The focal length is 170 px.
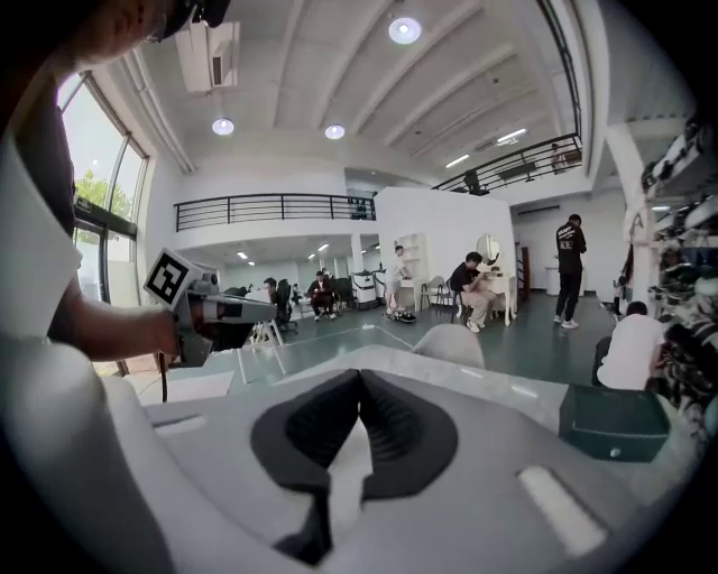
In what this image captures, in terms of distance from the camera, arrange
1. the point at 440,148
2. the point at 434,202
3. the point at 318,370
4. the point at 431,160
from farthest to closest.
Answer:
the point at 431,160 → the point at 440,148 → the point at 434,202 → the point at 318,370

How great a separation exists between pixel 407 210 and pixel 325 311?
3.52 meters

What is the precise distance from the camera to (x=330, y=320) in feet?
13.66

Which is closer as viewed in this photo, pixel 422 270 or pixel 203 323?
pixel 203 323

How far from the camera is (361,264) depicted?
215.10 inches

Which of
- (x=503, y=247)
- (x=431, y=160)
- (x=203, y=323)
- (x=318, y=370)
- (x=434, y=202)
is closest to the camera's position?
(x=203, y=323)

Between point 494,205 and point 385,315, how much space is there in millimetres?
3227

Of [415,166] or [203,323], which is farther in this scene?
[415,166]

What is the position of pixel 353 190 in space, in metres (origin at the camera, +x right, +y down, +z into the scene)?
(-0.221, -4.062, 6.640)

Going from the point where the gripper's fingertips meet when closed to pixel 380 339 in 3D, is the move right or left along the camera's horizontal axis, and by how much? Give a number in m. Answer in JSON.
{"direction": "right", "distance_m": 0.362}

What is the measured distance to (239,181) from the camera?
12.445 feet

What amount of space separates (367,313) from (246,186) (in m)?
4.99

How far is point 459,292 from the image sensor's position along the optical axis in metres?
2.46

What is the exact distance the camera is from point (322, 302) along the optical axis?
161.73 inches

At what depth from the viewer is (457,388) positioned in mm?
422

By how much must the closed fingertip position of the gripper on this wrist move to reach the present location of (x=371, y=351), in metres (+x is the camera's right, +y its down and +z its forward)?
(0.067, 0.258, 0.650)

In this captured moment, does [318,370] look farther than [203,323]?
Yes

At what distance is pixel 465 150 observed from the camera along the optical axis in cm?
547.4

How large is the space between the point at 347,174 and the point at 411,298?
5.25m

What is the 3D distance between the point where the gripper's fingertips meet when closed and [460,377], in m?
0.56

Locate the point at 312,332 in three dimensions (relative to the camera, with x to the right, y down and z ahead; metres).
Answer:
(-0.966, 0.982, 3.356)

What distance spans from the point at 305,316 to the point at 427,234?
4017 millimetres

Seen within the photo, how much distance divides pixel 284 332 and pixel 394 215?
4349 millimetres

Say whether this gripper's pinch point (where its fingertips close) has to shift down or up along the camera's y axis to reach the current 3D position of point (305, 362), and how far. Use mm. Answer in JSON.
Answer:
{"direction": "down", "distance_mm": 1015}

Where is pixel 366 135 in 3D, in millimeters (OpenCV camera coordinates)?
(272, -5712, 5164)

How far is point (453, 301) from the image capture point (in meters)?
2.56

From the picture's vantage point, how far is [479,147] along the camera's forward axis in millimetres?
4911
